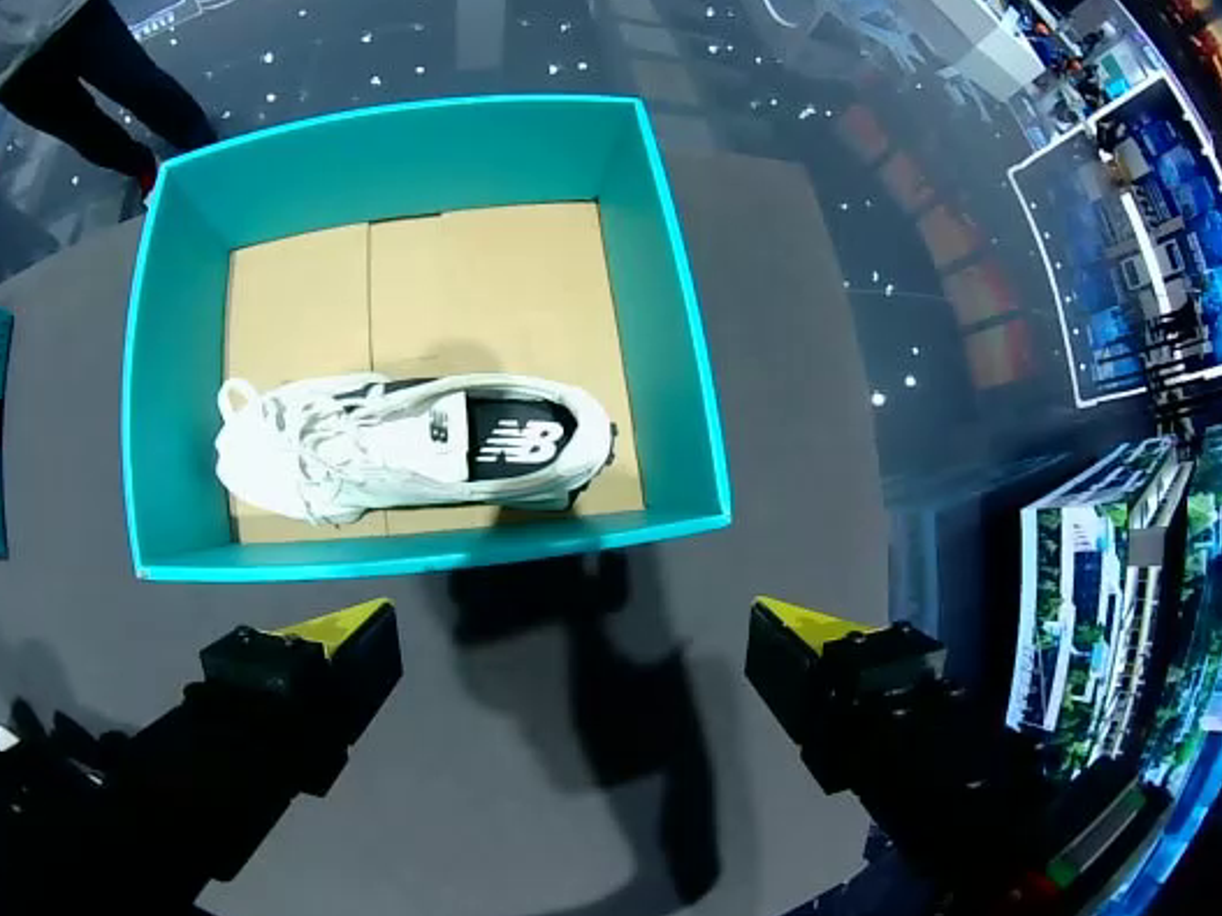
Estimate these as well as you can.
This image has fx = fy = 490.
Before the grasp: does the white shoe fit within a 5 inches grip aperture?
yep
